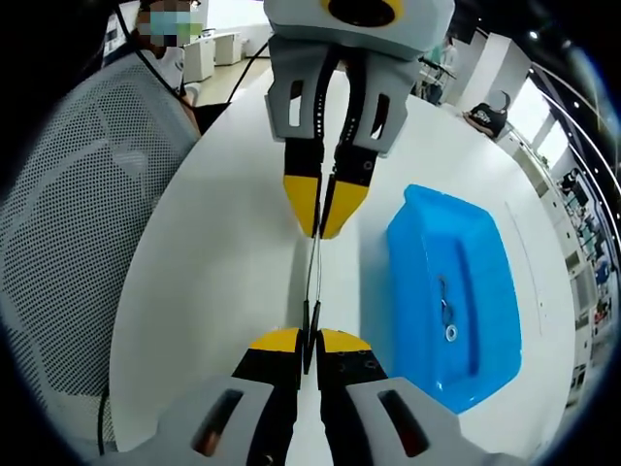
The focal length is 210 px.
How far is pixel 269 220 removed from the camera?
0.17 m

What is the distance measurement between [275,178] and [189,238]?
9.9cm

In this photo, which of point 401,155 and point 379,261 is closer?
point 379,261

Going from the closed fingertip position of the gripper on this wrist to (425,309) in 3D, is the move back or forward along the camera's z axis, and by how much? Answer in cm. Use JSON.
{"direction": "back", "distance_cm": 1.9}

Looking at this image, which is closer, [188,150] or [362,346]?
[362,346]

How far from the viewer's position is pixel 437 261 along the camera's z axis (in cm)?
17.3

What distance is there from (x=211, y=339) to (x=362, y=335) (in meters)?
0.11

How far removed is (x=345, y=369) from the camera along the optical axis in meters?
0.07

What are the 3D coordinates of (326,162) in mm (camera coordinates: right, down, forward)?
(16, -84, 220)

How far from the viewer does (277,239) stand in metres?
0.16

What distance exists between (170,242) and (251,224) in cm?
7.4

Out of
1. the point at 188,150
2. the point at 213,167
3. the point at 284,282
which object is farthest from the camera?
the point at 188,150

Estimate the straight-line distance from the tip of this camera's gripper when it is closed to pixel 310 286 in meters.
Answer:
0.03

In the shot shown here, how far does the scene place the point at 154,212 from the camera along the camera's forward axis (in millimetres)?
153

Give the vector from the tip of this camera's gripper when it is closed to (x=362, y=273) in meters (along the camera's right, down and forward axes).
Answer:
(0.036, -0.033, 0.033)

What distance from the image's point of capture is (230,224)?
16.1 centimetres

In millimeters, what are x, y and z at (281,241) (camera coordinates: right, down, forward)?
(-24, 3, 161)

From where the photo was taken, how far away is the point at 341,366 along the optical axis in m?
0.07

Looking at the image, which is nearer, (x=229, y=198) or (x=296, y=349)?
(x=296, y=349)

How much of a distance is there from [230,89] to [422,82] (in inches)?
86.39

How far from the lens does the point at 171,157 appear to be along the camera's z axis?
19.1cm

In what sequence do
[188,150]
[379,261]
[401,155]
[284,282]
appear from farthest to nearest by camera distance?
[401,155]
[188,150]
[379,261]
[284,282]

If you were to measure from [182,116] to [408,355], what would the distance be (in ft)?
1.09

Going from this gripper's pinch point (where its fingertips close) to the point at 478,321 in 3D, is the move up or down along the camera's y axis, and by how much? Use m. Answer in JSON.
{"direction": "down", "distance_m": 0.023}

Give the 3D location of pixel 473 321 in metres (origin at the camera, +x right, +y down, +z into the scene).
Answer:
(0.161, 0.084, 0.144)

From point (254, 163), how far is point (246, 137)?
0.06 meters

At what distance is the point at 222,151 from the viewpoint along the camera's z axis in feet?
0.68
